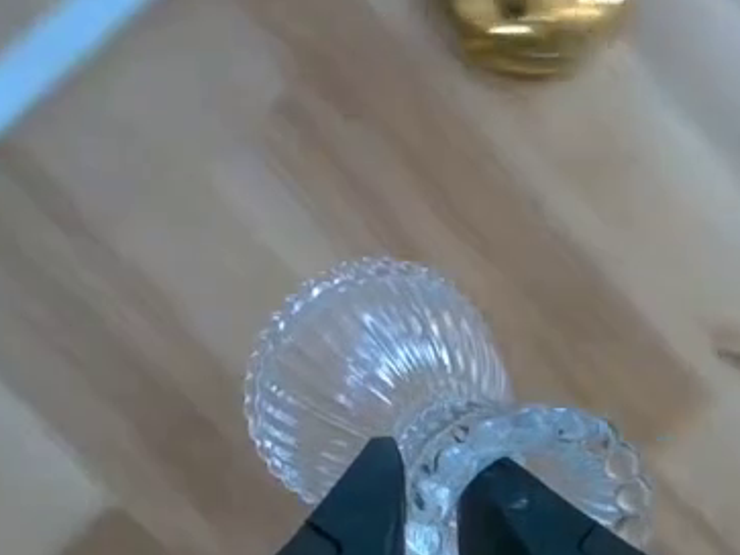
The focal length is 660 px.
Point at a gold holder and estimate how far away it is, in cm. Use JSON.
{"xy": [529, 25], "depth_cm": 21.0}
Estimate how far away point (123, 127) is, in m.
0.202
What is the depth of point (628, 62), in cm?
22.3
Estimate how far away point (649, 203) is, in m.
0.226
